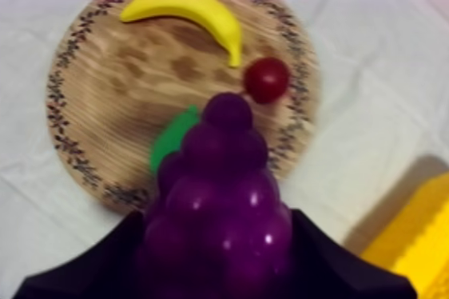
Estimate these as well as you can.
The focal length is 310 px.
> Would a gripper starting at the right edge of the image have more or less risk of hitting the round wooden board @ (138, 69) than one at the left edge?
A. more
B. less
B.
> If a curtain were drawn across the photo starting from the right edge, would the round wooden board @ (138, 69) be hidden before the centre is?
A. yes
B. no
B.
